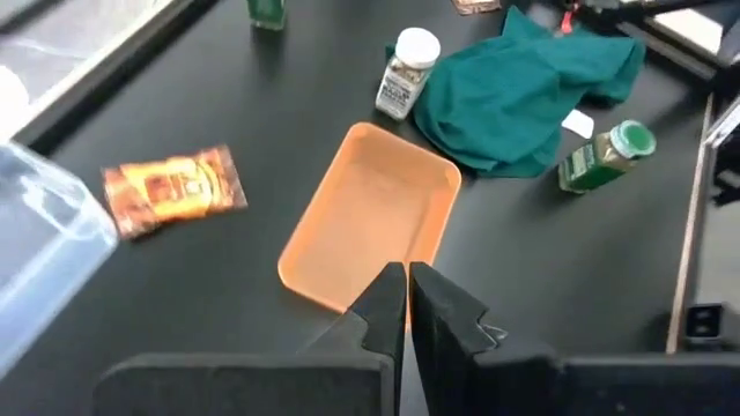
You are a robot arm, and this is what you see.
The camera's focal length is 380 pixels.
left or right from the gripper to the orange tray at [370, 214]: Left.
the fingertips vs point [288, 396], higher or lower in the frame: Higher.
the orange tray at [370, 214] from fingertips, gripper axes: Left by 1.4 cm / down by 8.7 cm / forward by 28.7 cm.
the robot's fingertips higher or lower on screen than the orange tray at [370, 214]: Lower.
